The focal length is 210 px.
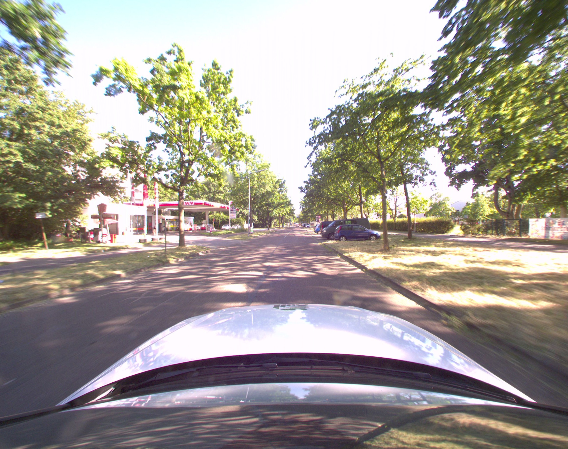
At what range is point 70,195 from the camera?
52.5 feet

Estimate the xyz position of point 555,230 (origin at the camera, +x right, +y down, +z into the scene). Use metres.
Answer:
(17.48, 0.46, 13.87)

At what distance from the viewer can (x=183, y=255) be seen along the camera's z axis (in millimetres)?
11746

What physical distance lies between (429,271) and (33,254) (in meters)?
19.9

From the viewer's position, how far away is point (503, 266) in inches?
268

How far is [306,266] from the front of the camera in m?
7.78

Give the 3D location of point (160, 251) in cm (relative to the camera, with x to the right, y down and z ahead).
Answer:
(-783, 173, 1308)

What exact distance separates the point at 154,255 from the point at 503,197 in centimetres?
2894

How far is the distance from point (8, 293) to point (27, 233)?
2147 centimetres

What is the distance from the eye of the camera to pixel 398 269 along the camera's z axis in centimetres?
646

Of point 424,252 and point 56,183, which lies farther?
point 56,183

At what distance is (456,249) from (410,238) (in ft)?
17.9

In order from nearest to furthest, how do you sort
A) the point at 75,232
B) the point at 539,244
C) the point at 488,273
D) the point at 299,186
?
the point at 488,273 → the point at 539,244 → the point at 75,232 → the point at 299,186

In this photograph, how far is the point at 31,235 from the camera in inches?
759

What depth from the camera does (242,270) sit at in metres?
7.21

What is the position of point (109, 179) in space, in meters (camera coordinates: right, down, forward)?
(-14.53, -3.51, 17.35)

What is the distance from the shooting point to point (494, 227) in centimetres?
1995

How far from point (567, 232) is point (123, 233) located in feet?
146

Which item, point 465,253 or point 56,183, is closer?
point 465,253

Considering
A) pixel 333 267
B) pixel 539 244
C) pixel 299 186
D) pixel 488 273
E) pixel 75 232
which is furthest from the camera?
pixel 299 186

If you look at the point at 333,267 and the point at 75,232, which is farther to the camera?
the point at 75,232

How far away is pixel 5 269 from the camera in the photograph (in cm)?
849

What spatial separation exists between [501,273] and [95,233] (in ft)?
89.8
